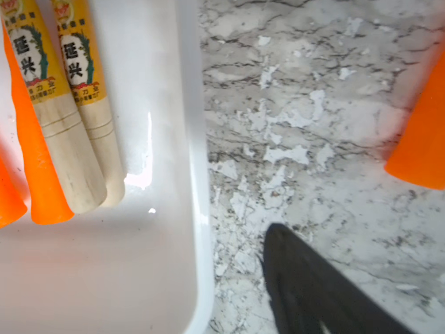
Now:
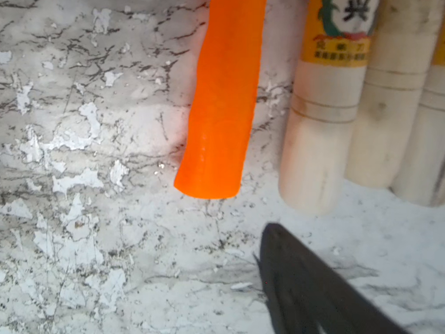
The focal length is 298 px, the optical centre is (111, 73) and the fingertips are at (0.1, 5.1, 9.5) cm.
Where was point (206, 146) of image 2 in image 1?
[426, 142]
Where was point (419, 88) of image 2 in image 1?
out of view
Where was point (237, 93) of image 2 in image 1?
out of view
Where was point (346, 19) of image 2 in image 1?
out of view
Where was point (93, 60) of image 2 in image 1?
[335, 56]
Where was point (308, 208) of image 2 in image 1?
out of view
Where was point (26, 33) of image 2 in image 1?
[288, 25]
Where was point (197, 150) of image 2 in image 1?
[417, 144]
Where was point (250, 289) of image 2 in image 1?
[415, 293]
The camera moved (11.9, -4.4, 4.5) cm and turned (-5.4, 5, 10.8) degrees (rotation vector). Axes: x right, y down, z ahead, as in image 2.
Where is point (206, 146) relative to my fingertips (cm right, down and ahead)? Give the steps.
Same point in image 1: (426, 142)
Lens distortion: small
Corrected for the turn = (426, 142) rotated by (5.4, -5, -10.8) degrees = (377, 57)
Parallax in x = 377 - 206 = 171 px
Pixels from centre = 377 - 111 = 266 px
Depth = (focal length × move right - pixels from centre × move ahead) / parallax = (298 × 11.9 - 266 × 4.5) / 171 = (3546.2 - 1197) / 171 = 2349.2 / 171 = 13.7 cm
Right of the camera ≈ 4.3 cm
Down from the camera ≈ 3.1 cm
From the fingertips = (right, down, depth) - fingertips = (4.3, 3.1, 13.7) - (0.1, 5.1, 9.5) = (4.2, -2.0, 4.2) cm
Between the fingers? no
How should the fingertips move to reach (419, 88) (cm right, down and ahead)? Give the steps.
Same point in image 1: out of view, so can't triangulate
Depth by eye ≈ 11.7 cm
Right of the camera = (x - centre x) × depth / focal length = (419 - 111) × 11.7 / 298 = 12.1 cm
Down from the camera = (y - centre y) × depth / focal length = (88 - 73) × 11.7 / 298 = 0.6 cm
From the fingertips = (right, down, depth) - fingertips = (12.1, 0.6, 11.7) - (0.1, 5.1, 9.5) = (12.0, -4.5, 2.2) cm
Between the fingers? no
